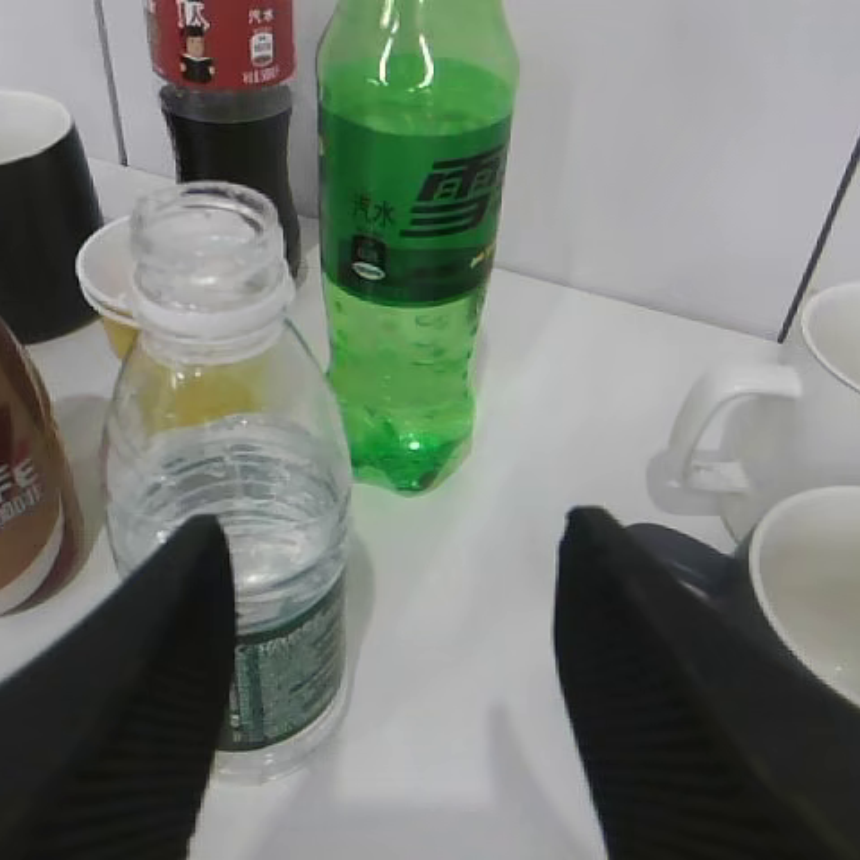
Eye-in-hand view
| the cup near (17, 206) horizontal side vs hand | left |
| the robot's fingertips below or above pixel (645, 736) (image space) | above |
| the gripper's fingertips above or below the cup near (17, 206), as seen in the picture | below |
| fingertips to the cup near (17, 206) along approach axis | 27 cm |
